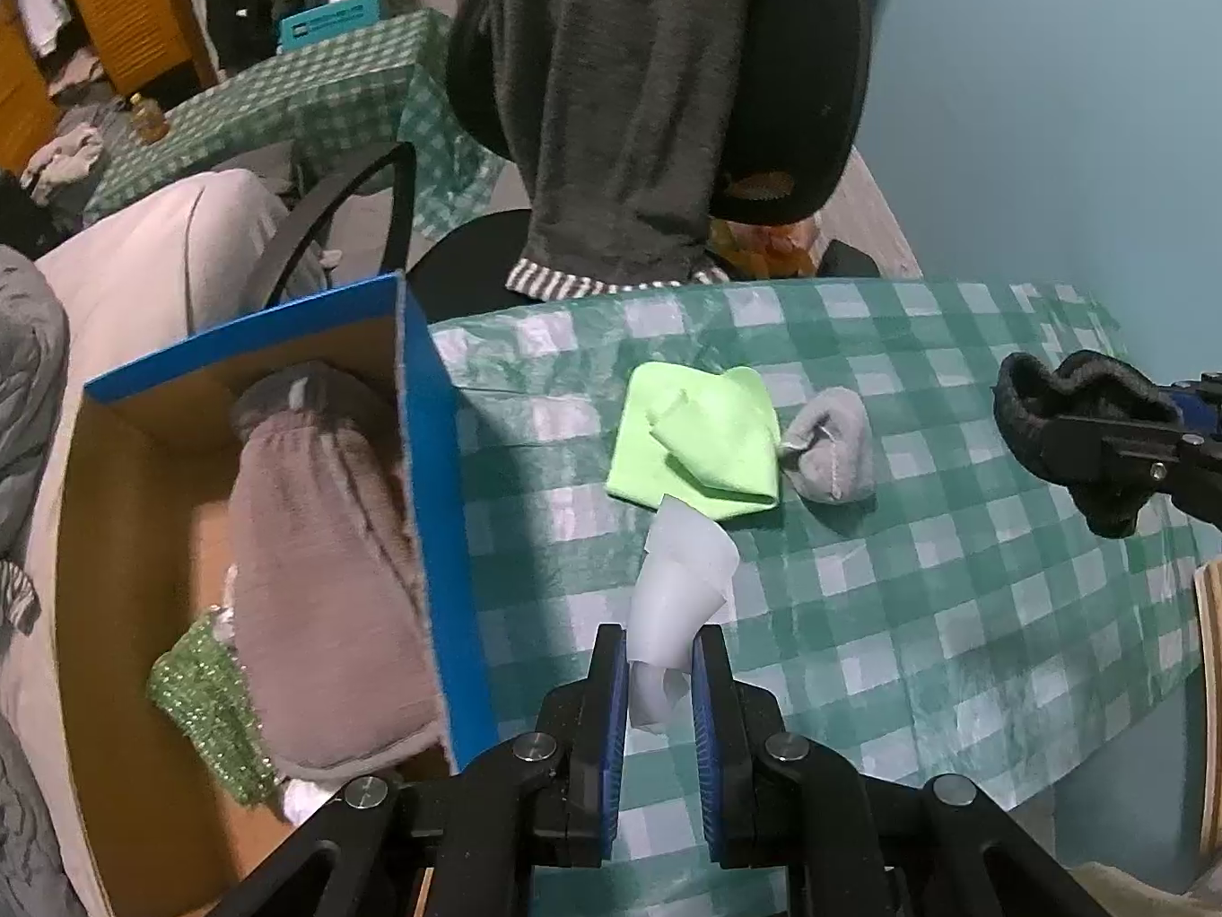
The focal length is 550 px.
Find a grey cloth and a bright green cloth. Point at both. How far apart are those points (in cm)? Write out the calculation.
Grey cloth: pixel (579, 105), depth ≈ 46.4 cm
Bright green cloth: pixel (693, 433), depth ≈ 28.7 cm
Difference in the image plane ≈ 38.9 cm
Depth difference = 46.4 - 28.7 = 17.7 cm
Distance = √(difference in the image plane² + depth difference²) = √(38.9² + 17.7²) = 42.7 cm
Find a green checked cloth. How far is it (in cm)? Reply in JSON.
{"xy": [953, 624], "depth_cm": 29.4}
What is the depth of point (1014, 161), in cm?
47.7
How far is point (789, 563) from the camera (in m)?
0.296
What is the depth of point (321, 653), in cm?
19.4
